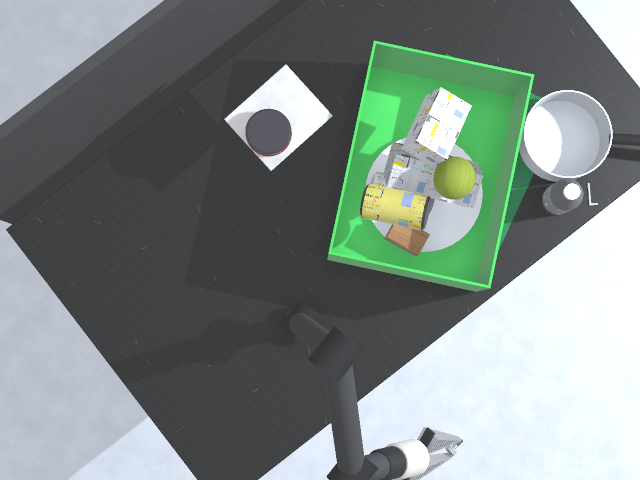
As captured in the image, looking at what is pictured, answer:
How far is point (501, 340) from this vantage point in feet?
11.060

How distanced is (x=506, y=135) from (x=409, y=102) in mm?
203

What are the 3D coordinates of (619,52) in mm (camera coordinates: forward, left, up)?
(3418, -743, 465)

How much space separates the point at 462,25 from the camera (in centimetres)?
275.0

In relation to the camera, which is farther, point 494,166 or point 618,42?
point 618,42

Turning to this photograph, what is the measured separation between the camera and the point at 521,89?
263.6cm

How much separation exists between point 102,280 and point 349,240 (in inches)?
19.41

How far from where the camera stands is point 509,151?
2615mm

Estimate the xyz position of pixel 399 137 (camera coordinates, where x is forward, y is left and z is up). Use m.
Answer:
(2.731, -0.158, 0.203)

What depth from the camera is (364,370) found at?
2705mm

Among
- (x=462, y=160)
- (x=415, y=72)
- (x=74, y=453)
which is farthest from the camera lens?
(x=74, y=453)

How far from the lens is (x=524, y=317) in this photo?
3.375m

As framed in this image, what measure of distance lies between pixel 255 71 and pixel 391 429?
105.0 centimetres

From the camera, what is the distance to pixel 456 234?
2704 millimetres

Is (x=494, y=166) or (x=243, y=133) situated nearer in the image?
(x=243, y=133)

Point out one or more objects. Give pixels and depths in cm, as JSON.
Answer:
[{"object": "pot", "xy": [568, 136], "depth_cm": 273.1}, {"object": "box", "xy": [436, 127], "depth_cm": 250.3}]

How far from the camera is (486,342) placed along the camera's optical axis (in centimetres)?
337.1

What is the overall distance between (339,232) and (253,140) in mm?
304
